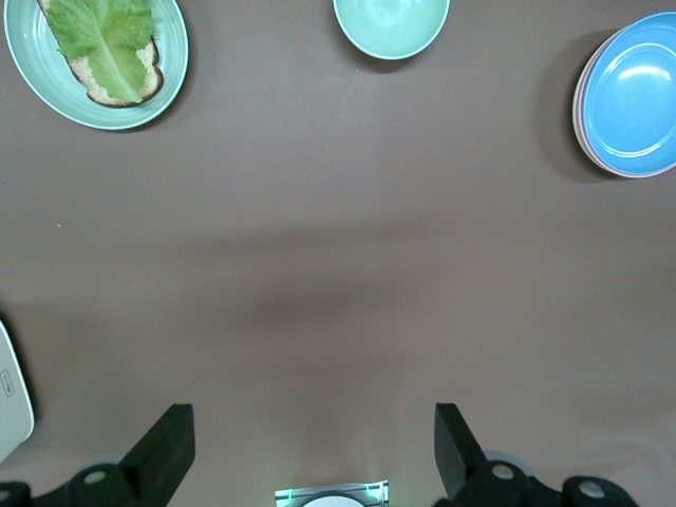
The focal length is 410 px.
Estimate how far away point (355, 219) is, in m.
0.574
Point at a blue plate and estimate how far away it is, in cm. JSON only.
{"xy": [637, 93], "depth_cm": 55.1}
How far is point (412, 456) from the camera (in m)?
0.686
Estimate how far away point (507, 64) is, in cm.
53.8
